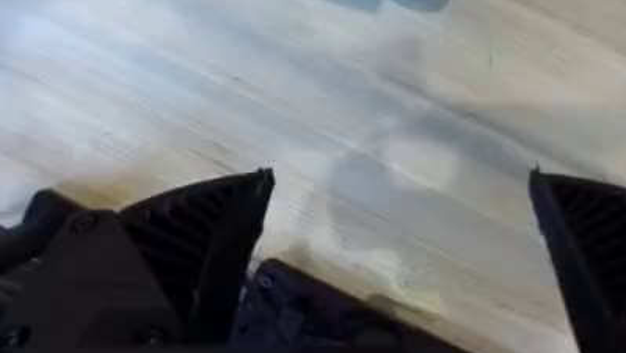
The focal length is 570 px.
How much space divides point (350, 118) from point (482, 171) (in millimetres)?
103

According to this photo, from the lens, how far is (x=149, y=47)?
42.7 centimetres

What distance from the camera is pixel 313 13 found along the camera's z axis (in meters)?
0.405

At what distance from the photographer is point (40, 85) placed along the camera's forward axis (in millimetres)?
444

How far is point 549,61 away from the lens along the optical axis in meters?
0.384

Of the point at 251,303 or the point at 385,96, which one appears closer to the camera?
the point at 385,96

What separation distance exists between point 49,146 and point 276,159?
16.7cm

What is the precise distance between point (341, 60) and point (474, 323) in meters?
0.217

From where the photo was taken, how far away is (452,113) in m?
0.400

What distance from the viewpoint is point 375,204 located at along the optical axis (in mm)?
420

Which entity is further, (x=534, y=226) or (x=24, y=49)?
(x=24, y=49)

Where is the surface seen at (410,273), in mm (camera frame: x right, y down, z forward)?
(72, 72, 424)

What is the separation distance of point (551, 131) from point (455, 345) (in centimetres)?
17.3

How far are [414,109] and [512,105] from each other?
0.070 metres

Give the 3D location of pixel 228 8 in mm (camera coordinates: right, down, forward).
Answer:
(-60, -120, 414)

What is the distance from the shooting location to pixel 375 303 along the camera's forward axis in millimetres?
431

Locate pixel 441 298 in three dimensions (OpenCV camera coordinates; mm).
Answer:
(95, 91, 423)

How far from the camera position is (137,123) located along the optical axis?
437 millimetres

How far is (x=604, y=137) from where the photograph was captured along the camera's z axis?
386 millimetres

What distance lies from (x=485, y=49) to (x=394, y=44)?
0.065 metres

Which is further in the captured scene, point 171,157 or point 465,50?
point 171,157
